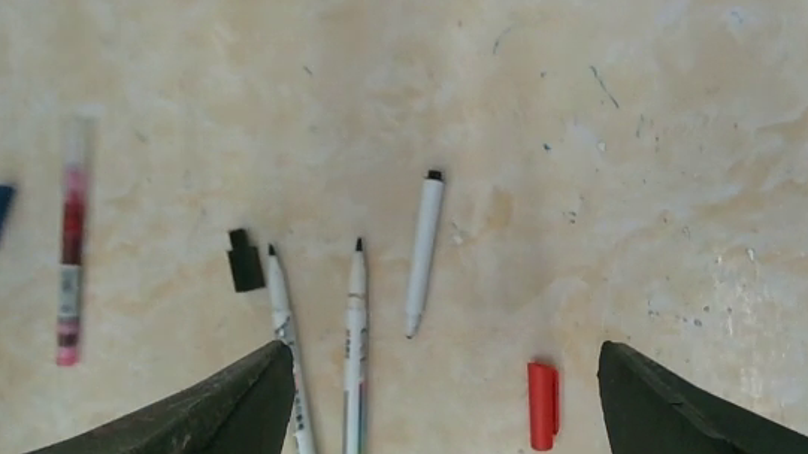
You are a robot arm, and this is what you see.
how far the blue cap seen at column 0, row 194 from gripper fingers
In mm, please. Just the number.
336
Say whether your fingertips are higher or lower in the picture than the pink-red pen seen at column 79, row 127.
lower
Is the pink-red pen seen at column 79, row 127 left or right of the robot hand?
left
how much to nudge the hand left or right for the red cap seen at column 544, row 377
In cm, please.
right 4.3
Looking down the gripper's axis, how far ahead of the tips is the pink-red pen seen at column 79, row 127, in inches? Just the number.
7.9
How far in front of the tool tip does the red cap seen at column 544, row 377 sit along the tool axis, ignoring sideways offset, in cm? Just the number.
6.2
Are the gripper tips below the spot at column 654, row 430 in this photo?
no
